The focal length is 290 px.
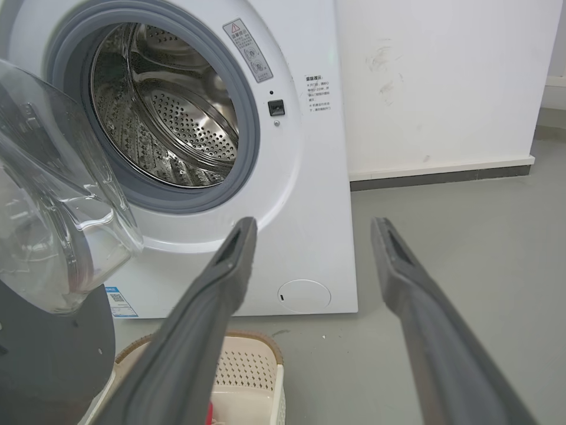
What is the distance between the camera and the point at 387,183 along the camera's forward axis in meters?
1.095

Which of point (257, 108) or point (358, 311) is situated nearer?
point (257, 108)

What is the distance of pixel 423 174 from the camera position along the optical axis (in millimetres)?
1051

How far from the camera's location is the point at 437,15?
0.793m

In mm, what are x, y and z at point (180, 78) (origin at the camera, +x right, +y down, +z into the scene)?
(-278, -364, 807)

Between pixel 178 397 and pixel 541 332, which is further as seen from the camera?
pixel 541 332

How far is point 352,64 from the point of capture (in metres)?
0.900

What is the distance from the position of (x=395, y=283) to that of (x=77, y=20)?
53.7 centimetres

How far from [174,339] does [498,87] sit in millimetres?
1156

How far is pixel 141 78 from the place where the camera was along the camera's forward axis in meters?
0.824

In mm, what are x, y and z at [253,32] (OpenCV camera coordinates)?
(-39, -236, 383)

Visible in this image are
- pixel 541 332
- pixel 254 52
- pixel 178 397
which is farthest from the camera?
pixel 541 332

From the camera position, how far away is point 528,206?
85.7 centimetres

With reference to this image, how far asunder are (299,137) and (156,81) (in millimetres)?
582

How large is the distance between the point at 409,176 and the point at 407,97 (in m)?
0.289

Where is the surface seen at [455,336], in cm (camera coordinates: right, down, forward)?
(4.0, 2.9, 6.4)

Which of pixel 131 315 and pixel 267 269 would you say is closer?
pixel 267 269

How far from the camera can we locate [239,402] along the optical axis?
55.4 centimetres

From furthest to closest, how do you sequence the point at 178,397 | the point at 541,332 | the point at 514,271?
1. the point at 514,271
2. the point at 541,332
3. the point at 178,397

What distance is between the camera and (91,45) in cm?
45.6

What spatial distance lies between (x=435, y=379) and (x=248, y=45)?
0.432 metres

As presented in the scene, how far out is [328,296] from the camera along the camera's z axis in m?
0.624

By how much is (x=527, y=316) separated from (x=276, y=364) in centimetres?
54.9
